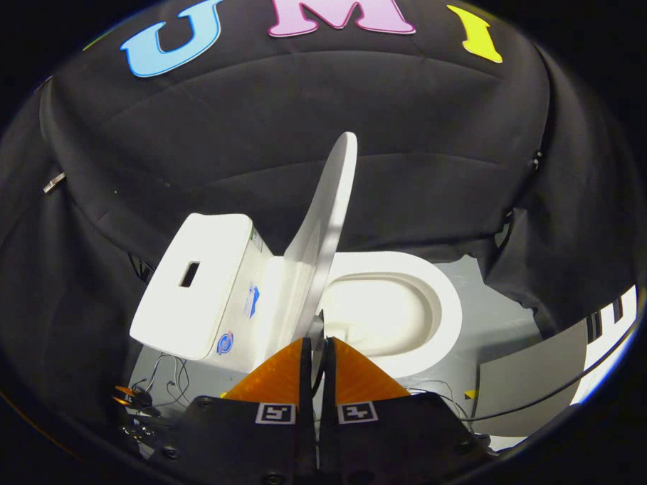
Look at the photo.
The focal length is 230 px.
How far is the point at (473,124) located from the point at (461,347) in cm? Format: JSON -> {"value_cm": 97.7}
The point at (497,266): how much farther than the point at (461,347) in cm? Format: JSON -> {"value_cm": 16.1}
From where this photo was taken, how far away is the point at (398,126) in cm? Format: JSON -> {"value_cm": 55.1}
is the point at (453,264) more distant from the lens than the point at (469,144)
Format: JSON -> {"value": true}
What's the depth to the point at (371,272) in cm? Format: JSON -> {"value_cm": 61.2}
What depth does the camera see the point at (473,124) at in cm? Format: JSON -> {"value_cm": 51.3}
